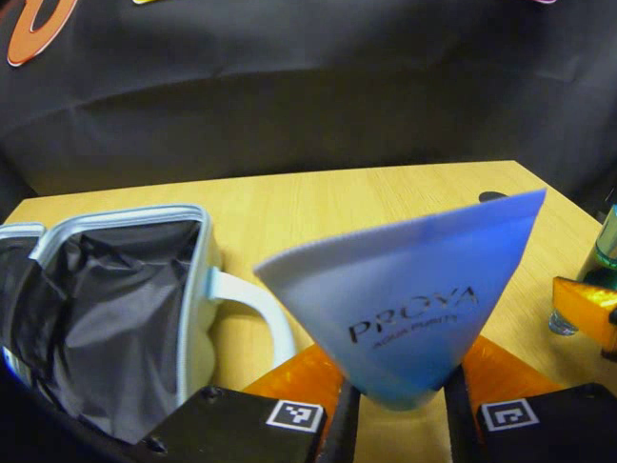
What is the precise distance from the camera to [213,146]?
0.439 meters

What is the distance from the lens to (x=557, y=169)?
0.450 metres

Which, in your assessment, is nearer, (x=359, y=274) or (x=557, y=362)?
(x=359, y=274)

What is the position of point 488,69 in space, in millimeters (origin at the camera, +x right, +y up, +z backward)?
(265, 292, -344)

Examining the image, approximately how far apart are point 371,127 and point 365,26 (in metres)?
0.176

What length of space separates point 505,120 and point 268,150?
40.6 centimetres

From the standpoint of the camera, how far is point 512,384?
0.075 meters

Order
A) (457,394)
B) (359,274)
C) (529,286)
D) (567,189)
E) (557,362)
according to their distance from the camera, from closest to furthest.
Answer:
(359,274)
(457,394)
(557,362)
(529,286)
(567,189)

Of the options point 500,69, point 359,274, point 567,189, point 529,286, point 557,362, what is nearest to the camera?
point 359,274

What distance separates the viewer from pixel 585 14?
22.0 centimetres

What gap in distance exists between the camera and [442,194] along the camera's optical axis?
0.385m

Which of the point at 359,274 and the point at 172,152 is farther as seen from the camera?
the point at 172,152

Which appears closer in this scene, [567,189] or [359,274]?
[359,274]

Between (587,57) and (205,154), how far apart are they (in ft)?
2.341

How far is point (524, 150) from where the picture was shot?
0.437 metres

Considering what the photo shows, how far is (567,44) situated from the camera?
0.899ft

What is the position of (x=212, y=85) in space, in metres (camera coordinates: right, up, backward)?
(-0.155, 0.222, -0.373)

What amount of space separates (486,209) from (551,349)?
0.776 ft

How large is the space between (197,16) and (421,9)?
1.066 feet

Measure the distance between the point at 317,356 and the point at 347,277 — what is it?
0.265 ft

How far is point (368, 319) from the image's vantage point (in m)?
0.066

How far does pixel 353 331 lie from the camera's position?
0.227ft

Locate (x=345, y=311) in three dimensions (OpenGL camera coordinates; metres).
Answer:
(0.007, -0.020, -0.065)
